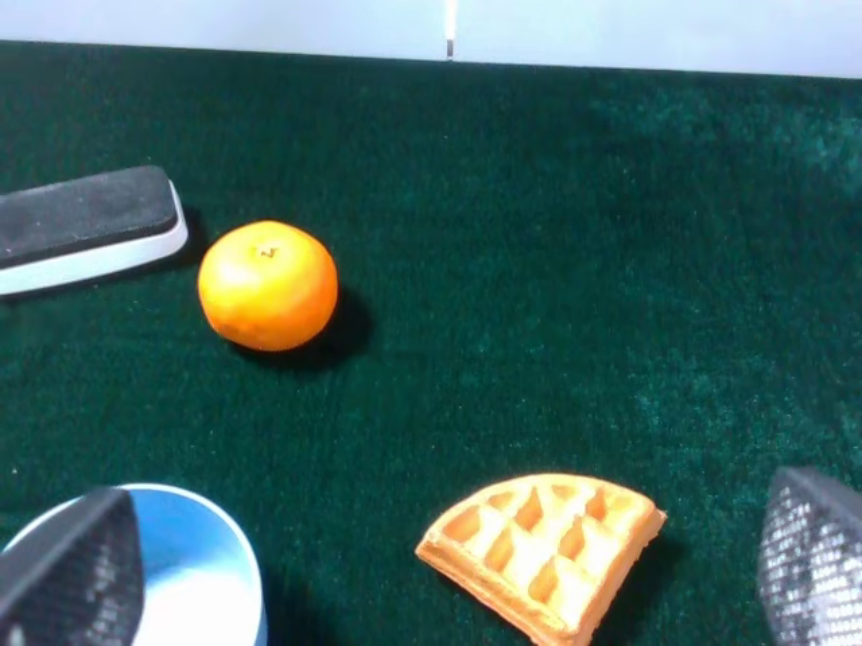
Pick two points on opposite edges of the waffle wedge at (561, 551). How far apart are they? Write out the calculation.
Actual size ≈ 7.5 cm
Opposite edges: (471, 495), (618, 587)
Size in the image = √((618 - 471)² + (587 - 495)²) = 173 px
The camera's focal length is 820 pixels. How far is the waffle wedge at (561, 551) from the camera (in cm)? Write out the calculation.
Distance from the camera = focal length · actual size / size in the image = 820 · 7.5 / 173 = 35.5 cm
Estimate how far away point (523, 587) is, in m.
0.352
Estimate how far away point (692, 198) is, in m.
0.558
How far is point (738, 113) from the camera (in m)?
0.619
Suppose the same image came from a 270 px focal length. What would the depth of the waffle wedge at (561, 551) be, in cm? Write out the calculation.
Distance from the camera = focal length · actual size / size in the image = 270 · 7.5 / 173 = 11.7 cm
